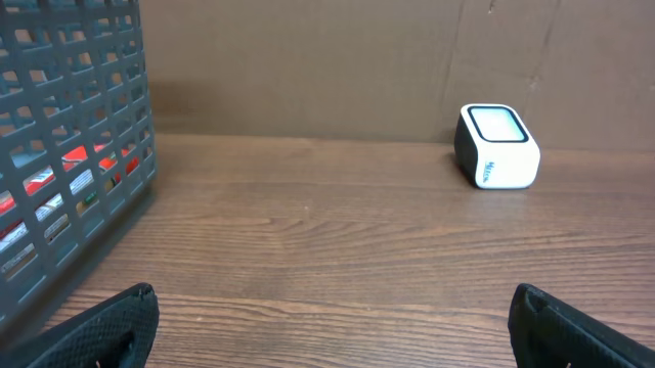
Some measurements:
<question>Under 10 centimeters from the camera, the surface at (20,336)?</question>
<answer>no</answer>
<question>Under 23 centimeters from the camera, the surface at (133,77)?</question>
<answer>no</answer>
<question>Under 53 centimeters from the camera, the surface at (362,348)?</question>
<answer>yes</answer>
